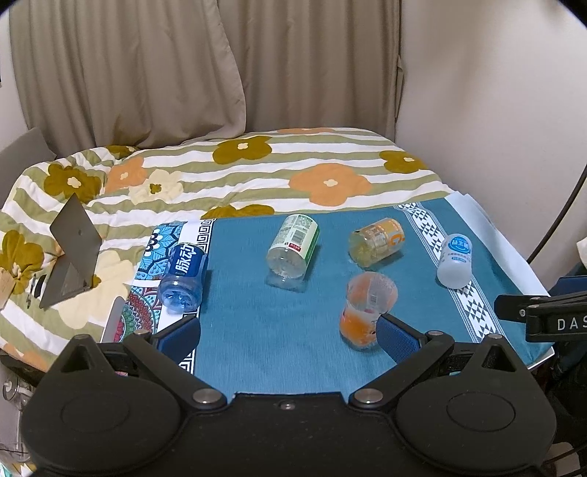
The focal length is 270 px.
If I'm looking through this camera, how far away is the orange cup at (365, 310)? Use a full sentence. In this image, the depth of the orange cup at (365, 310) is roughly 27.7 cm.
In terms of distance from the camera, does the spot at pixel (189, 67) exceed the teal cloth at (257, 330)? Yes.
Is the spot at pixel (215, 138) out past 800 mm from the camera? Yes.
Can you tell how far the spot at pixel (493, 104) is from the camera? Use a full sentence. Seen from the camera, the spot at pixel (493, 104) lies at a depth of 68.0 cm.
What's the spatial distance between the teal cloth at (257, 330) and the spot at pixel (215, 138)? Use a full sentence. Measured in 3D, the distance from the teal cloth at (257, 330) to the spot at pixel (215, 138) is 123.9 cm.
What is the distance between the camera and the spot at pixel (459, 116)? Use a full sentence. Along the camera's viewing axis, the spot at pixel (459, 116) is 89.2 cm out.
